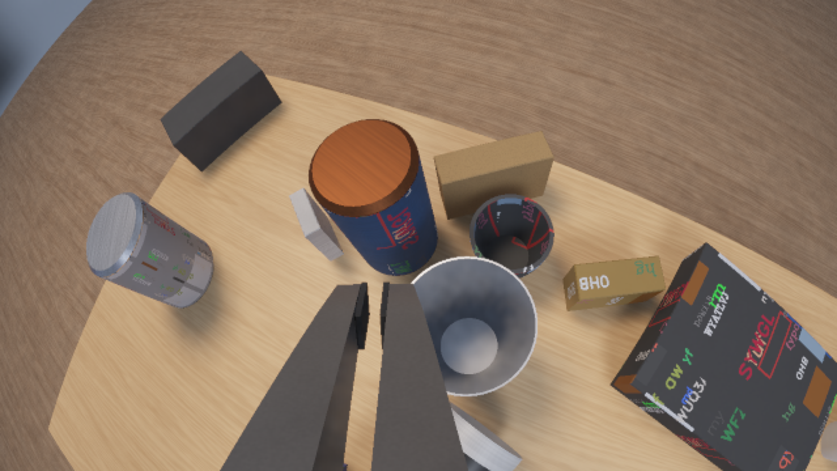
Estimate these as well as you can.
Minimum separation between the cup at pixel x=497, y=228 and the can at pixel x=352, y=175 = 3 centimeters
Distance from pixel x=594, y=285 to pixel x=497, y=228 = 9 centimeters
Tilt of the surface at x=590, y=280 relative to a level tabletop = 0°
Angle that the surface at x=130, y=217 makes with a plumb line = 88°
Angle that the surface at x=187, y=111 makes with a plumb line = 90°
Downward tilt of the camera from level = 67°
